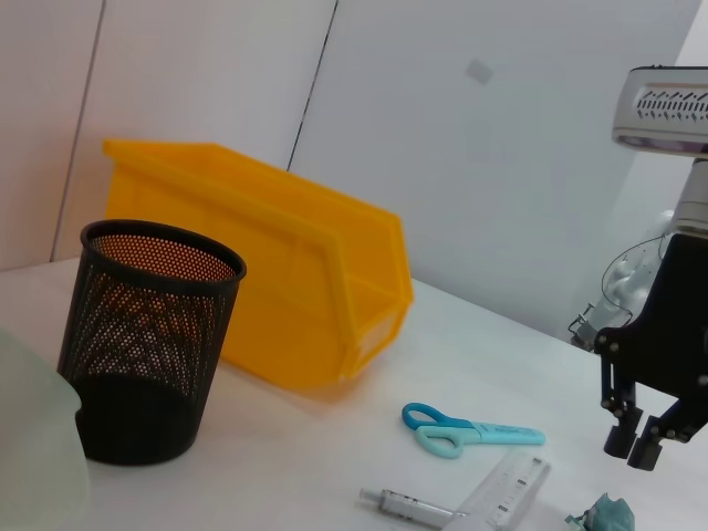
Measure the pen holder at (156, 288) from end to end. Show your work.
Actual span ≈ 12.7 cm
Edges: (126, 463), (168, 226)
Span in pixels = √((168 - 126)² + (463 - 226)²) = 241 px
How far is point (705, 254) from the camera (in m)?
0.33
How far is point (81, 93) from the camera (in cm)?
49.7
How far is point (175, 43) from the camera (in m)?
0.57
